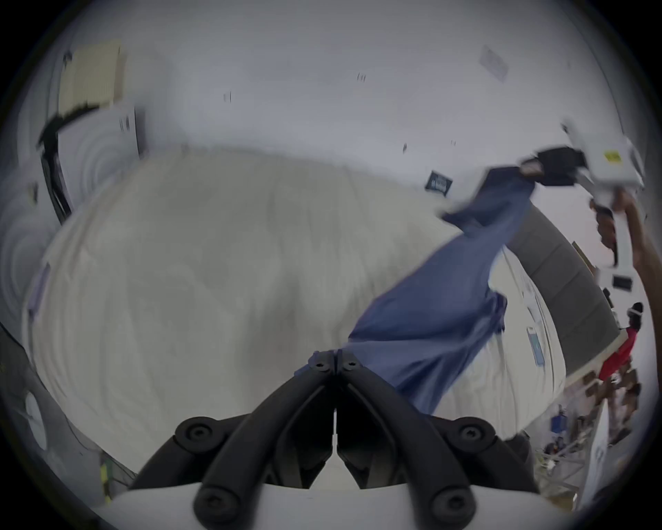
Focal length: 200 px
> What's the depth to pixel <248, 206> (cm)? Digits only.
52.5
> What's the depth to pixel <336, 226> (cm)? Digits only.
54.5
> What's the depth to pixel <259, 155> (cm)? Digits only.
88.5
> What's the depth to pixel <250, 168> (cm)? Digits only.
74.0
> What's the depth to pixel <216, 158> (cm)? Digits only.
77.6
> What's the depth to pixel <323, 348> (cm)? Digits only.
30.4
